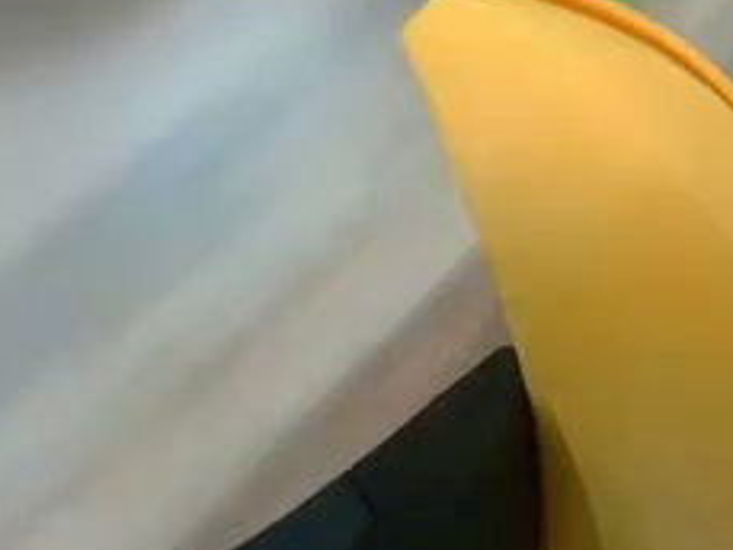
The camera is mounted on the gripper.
Looking at this photo, is pixel (123, 251) farther from the camera than the yellow banana @ (632, 235)?
Yes
Looking at this photo, is pixel (657, 238) farther from the camera than pixel (193, 513)?
No
i need the depth for pixel (350, 68)
Measure in millimetres.
194
100 millimeters: is pixel (280, 398) farther than that from the camera?
Yes
How far off is pixel (712, 33) from whoever took this picture, in millimetres?
195
Pixel (104, 385) is how far from the camera, in millimetres?
193
What's the length of the vector from the yellow banana @ (632, 235) to pixel (712, 33), in millimetres?
137
